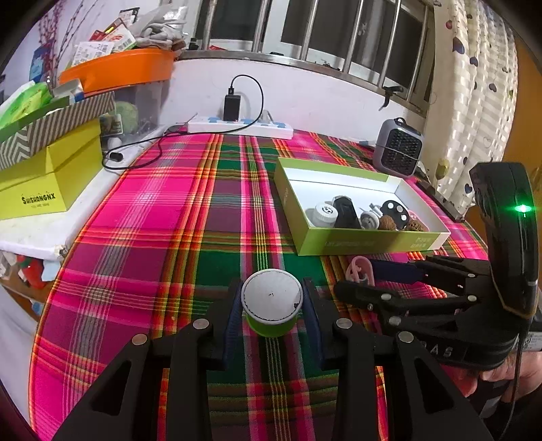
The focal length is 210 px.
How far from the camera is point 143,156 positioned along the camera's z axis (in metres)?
0.308

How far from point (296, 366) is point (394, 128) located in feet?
1.576

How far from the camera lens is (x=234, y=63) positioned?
428 mm

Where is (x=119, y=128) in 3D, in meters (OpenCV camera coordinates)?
(-0.330, -0.221, 0.322)

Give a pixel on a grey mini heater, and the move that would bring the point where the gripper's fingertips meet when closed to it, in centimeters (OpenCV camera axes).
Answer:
(400, 152), offset (29.9, -21.4, 26.0)

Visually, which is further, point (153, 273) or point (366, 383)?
point (153, 273)

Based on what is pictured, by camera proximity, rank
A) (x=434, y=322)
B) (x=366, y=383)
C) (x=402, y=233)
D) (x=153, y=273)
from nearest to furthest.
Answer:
(x=366, y=383) < (x=434, y=322) < (x=153, y=273) < (x=402, y=233)

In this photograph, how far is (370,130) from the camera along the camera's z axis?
0.599m

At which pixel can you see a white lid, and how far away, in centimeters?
[271,307], 10.4 centimeters

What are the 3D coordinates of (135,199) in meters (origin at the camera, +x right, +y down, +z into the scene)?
(-0.170, -0.039, 0.220)

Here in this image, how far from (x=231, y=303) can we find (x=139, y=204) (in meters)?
0.196

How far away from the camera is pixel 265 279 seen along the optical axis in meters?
0.114

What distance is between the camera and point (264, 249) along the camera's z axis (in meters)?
0.196

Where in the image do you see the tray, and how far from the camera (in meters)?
(338,243), 0.188 meters

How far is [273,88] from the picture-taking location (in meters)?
0.493

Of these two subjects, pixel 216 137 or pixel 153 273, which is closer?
pixel 153 273

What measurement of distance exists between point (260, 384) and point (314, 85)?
0.666 m

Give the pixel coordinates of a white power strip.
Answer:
(240, 125)

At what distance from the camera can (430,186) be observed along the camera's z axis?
45.3cm

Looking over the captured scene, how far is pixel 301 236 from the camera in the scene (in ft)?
0.611

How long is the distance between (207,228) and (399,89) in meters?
0.738

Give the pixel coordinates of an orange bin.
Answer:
(118, 68)
